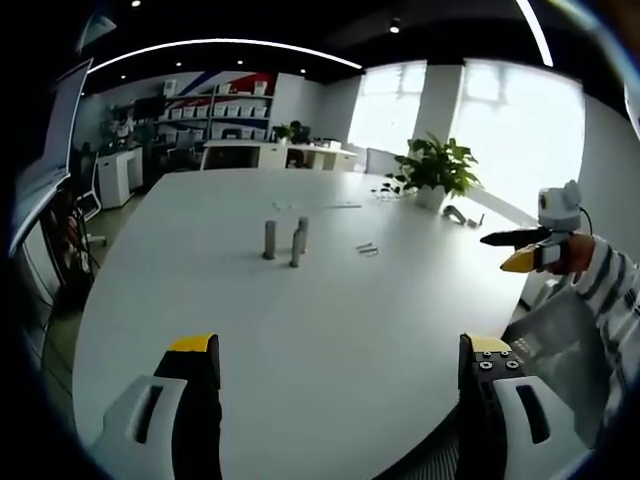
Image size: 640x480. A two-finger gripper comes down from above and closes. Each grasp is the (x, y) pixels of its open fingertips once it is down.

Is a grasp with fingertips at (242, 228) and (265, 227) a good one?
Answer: No

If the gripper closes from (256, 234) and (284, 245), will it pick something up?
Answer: Yes

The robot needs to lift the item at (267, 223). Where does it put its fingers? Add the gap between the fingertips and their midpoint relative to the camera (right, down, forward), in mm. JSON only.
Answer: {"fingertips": [[259, 240], [281, 238]], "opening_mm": 39, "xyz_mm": [-111, -9, 346]}

